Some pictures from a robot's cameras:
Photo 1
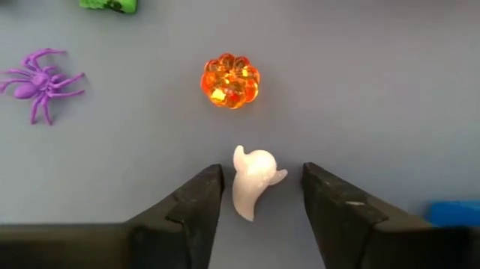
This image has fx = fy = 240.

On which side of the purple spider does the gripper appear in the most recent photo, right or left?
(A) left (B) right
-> (B) right
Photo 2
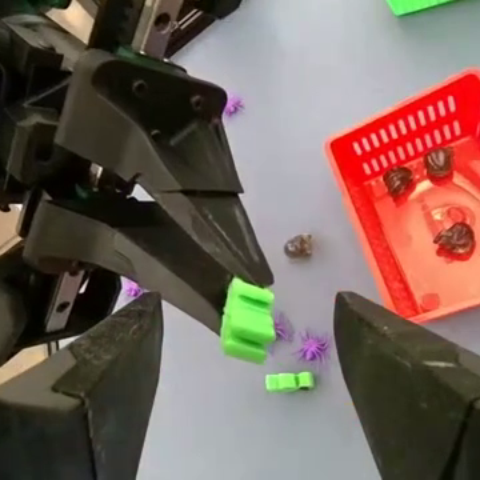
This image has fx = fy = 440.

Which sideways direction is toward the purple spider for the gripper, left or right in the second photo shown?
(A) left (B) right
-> (B) right
